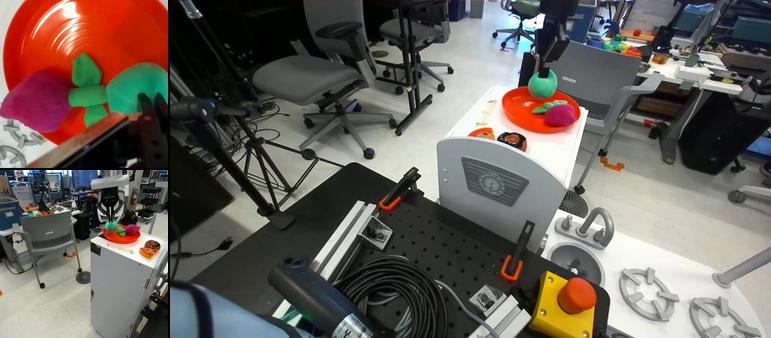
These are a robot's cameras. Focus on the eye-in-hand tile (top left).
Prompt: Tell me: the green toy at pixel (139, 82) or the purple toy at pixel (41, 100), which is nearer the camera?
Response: The green toy.

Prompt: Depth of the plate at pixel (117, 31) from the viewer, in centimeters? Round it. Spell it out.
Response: Twenty-one centimetres.

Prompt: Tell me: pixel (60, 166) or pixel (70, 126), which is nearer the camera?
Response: Pixel (60, 166).

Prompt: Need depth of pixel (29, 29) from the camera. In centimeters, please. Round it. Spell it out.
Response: Twenty-four centimetres.

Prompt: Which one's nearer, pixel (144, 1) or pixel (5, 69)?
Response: Pixel (144, 1).

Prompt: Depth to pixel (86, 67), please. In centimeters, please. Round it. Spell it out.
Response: Twenty-two centimetres.

